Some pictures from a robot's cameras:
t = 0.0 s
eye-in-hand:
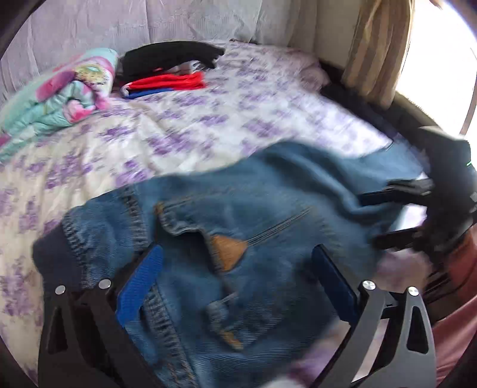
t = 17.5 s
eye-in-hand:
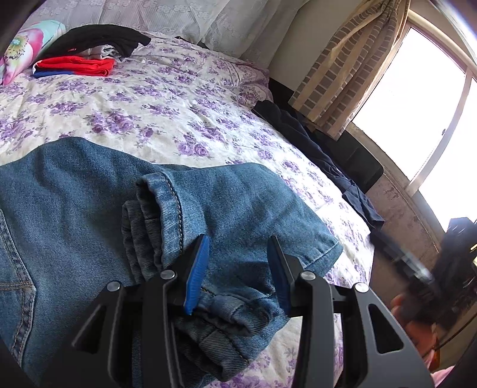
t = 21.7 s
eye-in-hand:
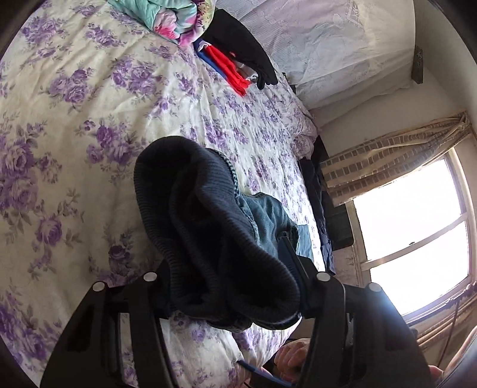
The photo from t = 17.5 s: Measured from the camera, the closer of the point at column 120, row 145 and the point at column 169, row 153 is the point at column 120, row 145.
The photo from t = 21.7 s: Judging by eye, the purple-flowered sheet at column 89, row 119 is 10.0 centimetres from the camera.
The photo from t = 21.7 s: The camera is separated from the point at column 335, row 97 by 85.5 centimetres.
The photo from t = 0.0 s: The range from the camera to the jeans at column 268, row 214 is 13.1 centimetres.
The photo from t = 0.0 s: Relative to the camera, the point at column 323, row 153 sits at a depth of 19.7 centimetres.
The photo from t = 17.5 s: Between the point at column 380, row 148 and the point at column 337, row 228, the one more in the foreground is the point at column 337, row 228.
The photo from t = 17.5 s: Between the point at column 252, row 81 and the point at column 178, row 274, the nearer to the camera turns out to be the point at column 178, row 274.
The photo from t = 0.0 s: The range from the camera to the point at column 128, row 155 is 18.4 centimetres.
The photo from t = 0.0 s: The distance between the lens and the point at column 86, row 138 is 18.7 centimetres.
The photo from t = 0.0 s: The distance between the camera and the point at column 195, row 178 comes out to 14.1 centimetres.
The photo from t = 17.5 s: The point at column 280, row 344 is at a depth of 9.4 centimetres.
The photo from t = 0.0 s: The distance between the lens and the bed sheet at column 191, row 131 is 24.9 centimetres.
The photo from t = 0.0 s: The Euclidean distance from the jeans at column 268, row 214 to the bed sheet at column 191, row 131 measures 18.3 centimetres.
